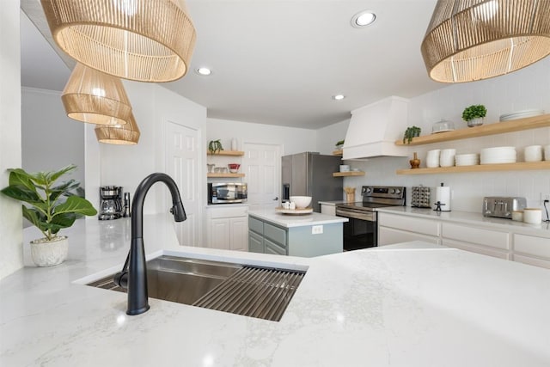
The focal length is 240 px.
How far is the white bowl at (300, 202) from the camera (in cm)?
250.4
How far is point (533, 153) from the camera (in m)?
2.170
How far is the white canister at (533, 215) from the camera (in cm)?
205.5
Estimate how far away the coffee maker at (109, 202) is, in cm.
244.7
